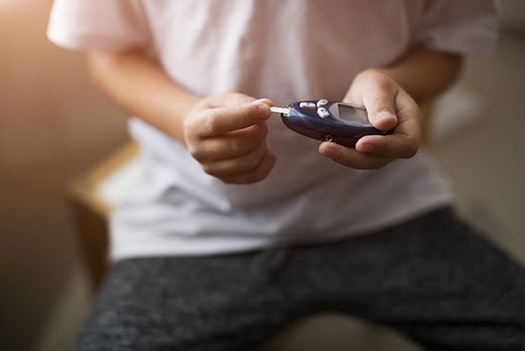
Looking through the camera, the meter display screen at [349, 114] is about 58 cm away.
